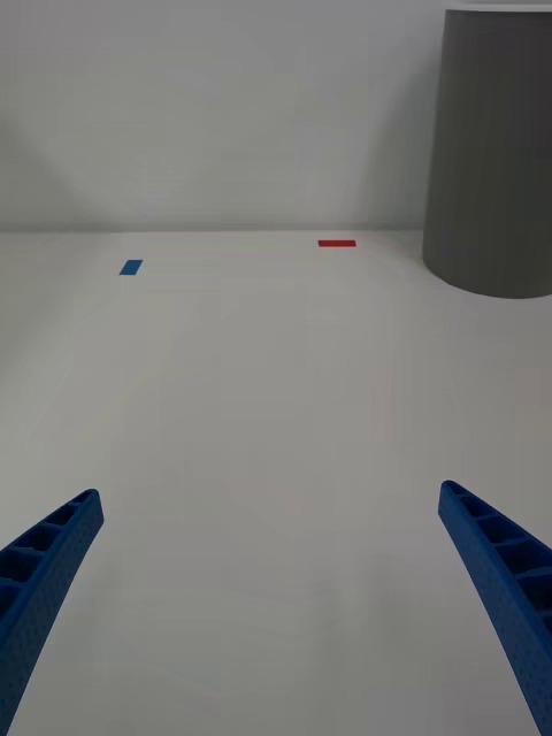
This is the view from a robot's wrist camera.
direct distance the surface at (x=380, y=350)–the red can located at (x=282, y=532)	Not found
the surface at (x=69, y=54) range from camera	0.479 m
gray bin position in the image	(x=495, y=161)
